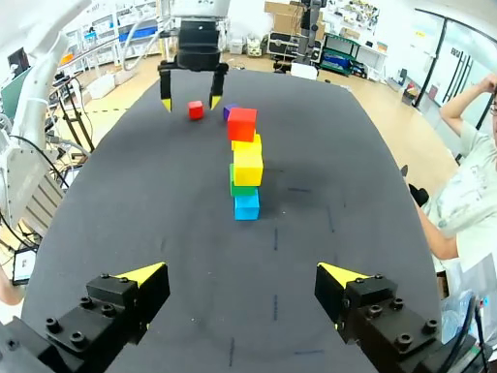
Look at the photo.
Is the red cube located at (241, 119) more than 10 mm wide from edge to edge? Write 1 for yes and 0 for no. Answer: 1
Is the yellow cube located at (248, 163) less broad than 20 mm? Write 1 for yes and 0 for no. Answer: 0
